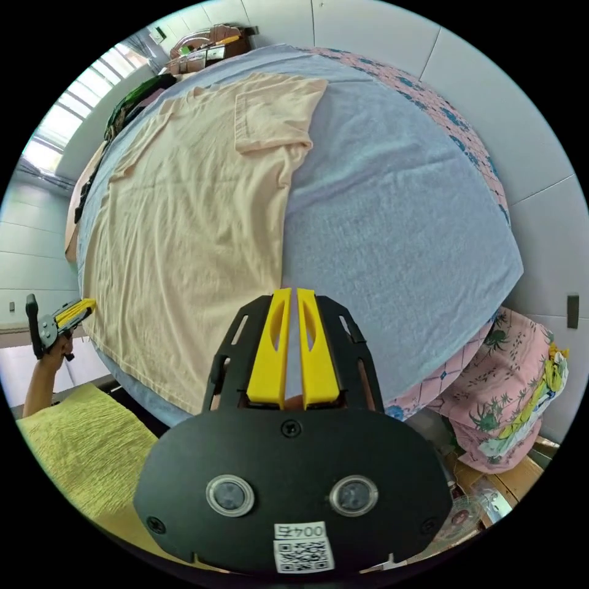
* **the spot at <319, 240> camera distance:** 202 millimeters
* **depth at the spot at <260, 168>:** 202 millimeters
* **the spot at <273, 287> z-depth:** 203 millimeters
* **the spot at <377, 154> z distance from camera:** 192 millimeters
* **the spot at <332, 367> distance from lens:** 69 millimeters
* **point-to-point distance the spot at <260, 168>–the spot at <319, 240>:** 140 millimeters
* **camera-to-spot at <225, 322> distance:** 209 millimeters
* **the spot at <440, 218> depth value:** 187 millimeters
